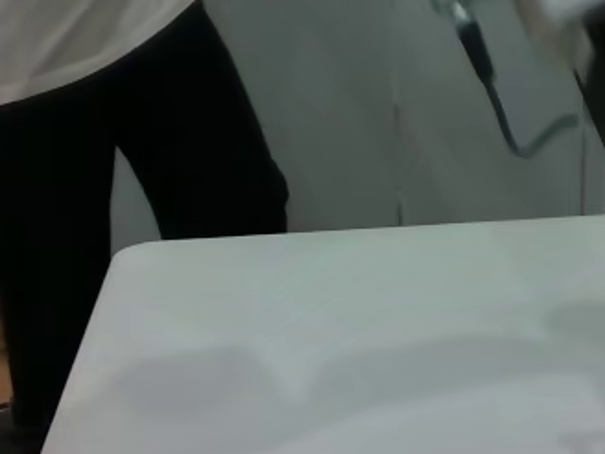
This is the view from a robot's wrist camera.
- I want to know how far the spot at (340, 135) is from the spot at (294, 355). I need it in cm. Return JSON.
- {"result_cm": 149.4}
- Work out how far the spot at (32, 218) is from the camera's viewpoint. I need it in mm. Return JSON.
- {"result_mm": 1300}
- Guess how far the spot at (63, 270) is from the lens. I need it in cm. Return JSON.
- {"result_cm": 135.1}
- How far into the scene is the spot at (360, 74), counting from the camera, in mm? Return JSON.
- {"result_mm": 2052}
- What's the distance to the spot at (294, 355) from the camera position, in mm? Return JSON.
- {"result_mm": 621}
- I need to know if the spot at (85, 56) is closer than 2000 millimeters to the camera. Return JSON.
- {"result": true}
